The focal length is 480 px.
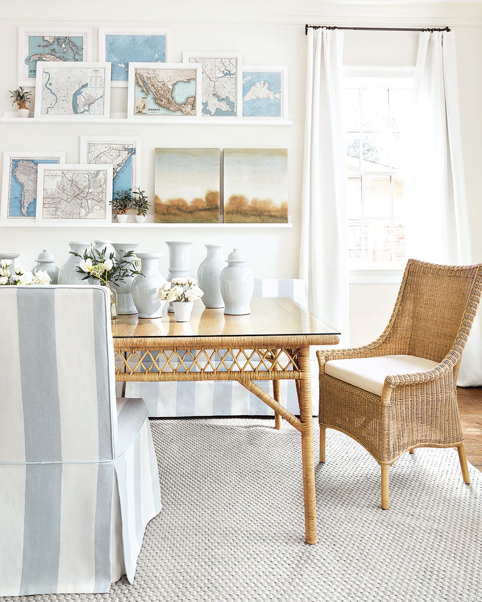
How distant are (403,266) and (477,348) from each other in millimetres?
812

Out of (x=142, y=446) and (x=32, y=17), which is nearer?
(x=142, y=446)

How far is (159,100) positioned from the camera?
138 inches

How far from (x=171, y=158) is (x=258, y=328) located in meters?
2.19

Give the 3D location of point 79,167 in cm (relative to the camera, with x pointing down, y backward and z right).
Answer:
(-97, -348, -118)

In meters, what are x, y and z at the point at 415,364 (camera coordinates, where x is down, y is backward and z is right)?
(0.29, -2.17, 0.79)

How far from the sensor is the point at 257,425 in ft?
9.19

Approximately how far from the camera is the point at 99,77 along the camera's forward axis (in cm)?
348

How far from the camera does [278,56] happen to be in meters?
3.54

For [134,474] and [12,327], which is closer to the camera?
[12,327]

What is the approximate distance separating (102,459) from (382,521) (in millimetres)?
1086

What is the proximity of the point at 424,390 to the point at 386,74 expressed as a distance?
2.69 metres

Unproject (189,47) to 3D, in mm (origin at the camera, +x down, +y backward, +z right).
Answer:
(-1866, -3521, -379)

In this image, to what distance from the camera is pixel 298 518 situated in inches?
72.1

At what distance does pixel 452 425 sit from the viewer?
6.63 feet

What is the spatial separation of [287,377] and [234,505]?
63cm

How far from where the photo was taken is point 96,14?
3.48 meters

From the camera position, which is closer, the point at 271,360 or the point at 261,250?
the point at 271,360

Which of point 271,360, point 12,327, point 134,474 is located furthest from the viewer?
point 271,360

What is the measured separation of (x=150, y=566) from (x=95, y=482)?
1.28 feet

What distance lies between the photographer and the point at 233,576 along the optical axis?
4.93ft

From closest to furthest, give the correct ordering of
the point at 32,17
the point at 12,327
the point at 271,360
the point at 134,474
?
1. the point at 12,327
2. the point at 134,474
3. the point at 271,360
4. the point at 32,17

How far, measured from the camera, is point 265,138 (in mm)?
3562
